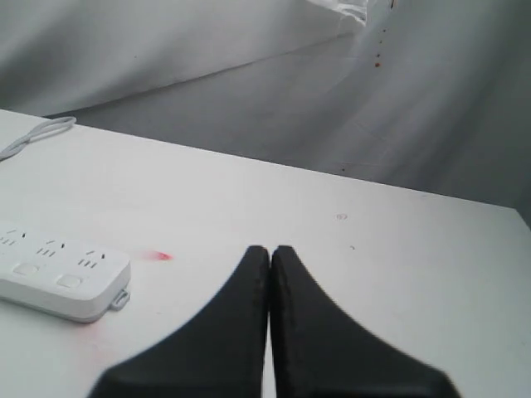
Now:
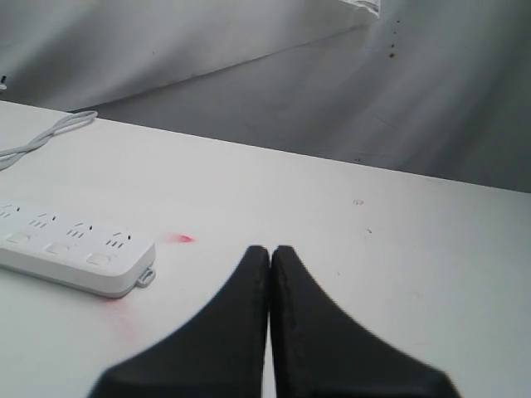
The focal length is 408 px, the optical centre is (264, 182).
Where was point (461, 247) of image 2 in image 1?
[445, 265]
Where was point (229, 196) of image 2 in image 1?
[211, 209]
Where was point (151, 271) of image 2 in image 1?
[126, 293]
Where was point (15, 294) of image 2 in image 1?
out of view
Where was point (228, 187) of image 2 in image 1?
[210, 200]
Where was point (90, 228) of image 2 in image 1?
[62, 246]
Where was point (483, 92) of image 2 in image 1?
[467, 104]
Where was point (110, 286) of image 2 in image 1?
[81, 310]
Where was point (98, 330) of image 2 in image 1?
[66, 358]
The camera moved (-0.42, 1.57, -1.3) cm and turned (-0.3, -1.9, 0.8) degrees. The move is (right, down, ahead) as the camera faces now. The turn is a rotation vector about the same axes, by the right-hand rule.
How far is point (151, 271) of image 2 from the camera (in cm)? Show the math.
Same point in image 1: (126, 293)
Lens distortion: small
With the camera's turn undone = (126, 293) rotated by (0.3, 1.9, -0.8) degrees = (143, 291)
Shift in y = 291 - 271 = 20 px
Pixels from centre = 291 - 182 = 109 px
Depth = (focal length × move down - pixels from centre × move ahead) / shift = (408 × 1.57 - 109 × (-1.3)) / 20 = (640.56 - (-141.7)) / 20 = 782.26 / 20 = 39.1 cm
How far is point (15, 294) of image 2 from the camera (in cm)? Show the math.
Same point in image 1: out of view, so can't triangulate
Depth by eye ≈ 36.1 cm
